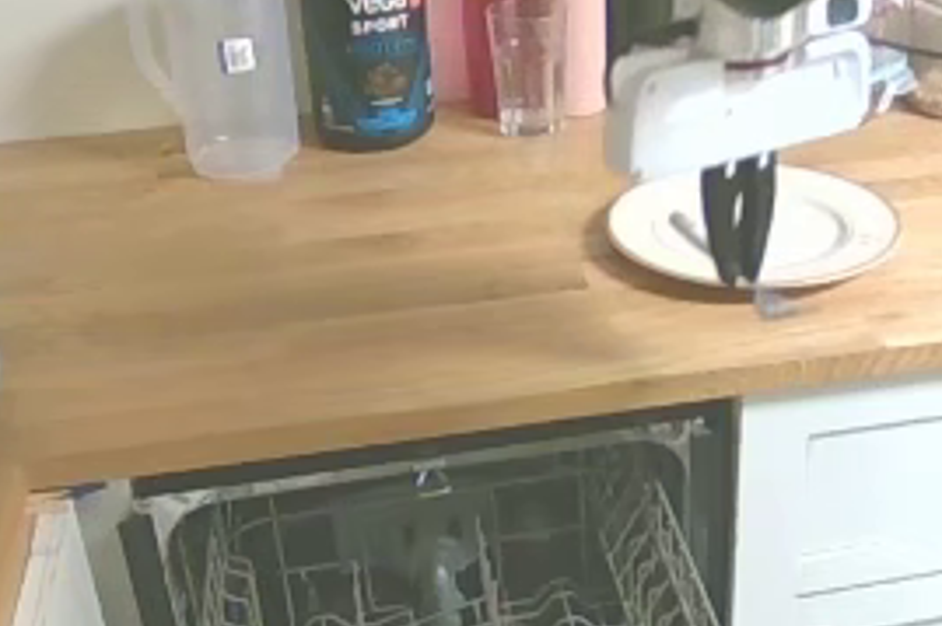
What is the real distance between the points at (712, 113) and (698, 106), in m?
0.011
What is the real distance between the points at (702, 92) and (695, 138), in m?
0.030
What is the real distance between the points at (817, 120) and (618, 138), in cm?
15.3
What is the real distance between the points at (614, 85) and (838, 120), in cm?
17.9
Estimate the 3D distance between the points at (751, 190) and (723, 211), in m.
0.025
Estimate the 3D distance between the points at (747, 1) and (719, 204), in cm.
22.4
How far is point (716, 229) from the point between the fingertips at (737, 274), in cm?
4.1
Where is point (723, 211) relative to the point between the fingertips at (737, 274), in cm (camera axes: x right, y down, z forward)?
-1.5, -4.2, -3.9
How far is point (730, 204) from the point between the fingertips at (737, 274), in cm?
6.3
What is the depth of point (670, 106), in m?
0.892
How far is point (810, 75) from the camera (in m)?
0.940
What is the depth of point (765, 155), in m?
0.951
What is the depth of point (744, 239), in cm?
96.9
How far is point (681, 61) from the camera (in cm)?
88.5
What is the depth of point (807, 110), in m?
0.946
